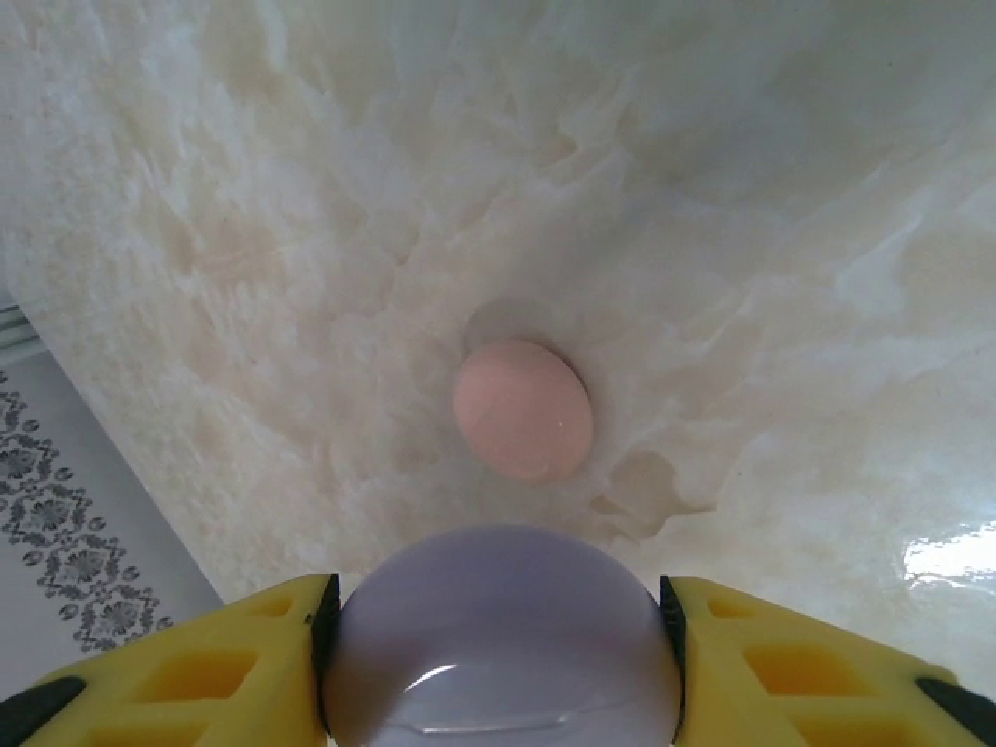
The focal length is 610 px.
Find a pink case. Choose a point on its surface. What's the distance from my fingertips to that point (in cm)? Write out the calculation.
Where the fingertips would meet: at (502, 611), depth ~ 9.3 cm
Pink case: at (523, 408), depth ~ 18.5 cm
Forward = object depth - fingertip depth = 18.5 - 9.3 = 9.2 cm
Right of the fingertips ~ 0.7 cm
Down from the fingertips ~ -2.7 cm
Straight-line distance = sqrt(forward**2 + right**2 + down**2) = sqrt(9.2**2 + 0.7**2 + (-2.7)**2) = 9.6 cm
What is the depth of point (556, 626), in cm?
7.3
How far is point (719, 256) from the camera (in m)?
0.150
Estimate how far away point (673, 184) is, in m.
0.150
